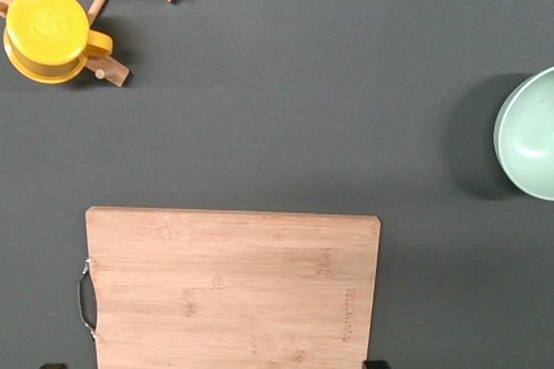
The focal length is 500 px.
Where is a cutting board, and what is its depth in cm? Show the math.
Pixel: (240, 303)
Endpoints: (96, 299), (371, 309)
Size in pixels = √((371 − 96)² + (309 − 299)²) = 275 px
True size ≈ 32.5 cm
Distance = focal length × true size ÷ size in pixels = 500 × 32.5 ÷ 275 = 59.1 cm
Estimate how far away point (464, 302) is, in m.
0.587
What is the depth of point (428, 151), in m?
0.541
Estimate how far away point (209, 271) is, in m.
0.577
